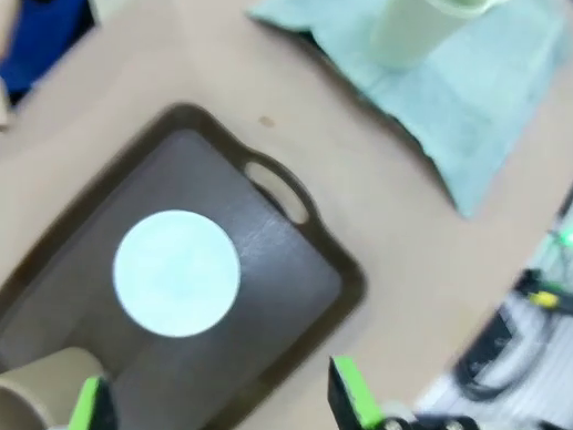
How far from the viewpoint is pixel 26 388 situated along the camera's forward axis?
0.225 meters

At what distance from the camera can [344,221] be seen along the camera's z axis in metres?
0.434

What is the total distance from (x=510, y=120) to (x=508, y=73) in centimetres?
6.7

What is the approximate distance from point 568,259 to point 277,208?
592mm

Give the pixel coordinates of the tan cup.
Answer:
[21, 393]

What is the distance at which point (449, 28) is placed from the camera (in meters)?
0.323

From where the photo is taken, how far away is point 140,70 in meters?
0.419

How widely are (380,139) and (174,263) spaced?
26.4 centimetres

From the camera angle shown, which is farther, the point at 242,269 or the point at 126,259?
the point at 242,269

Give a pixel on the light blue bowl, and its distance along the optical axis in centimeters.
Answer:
[176, 273], 35.2 centimeters

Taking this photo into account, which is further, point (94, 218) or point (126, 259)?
point (94, 218)

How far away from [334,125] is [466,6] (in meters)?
0.199

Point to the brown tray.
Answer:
(303, 297)

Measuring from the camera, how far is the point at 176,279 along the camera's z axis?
0.351 m

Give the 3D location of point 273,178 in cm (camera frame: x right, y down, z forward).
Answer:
(-1.4, -3.8, 42.6)

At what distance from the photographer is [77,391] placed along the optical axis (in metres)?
0.271

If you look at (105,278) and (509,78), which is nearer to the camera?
(105,278)

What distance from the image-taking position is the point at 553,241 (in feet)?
2.071

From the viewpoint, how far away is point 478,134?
0.438 m

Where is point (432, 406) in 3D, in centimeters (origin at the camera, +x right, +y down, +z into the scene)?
(24.7, 31.0, 58.1)
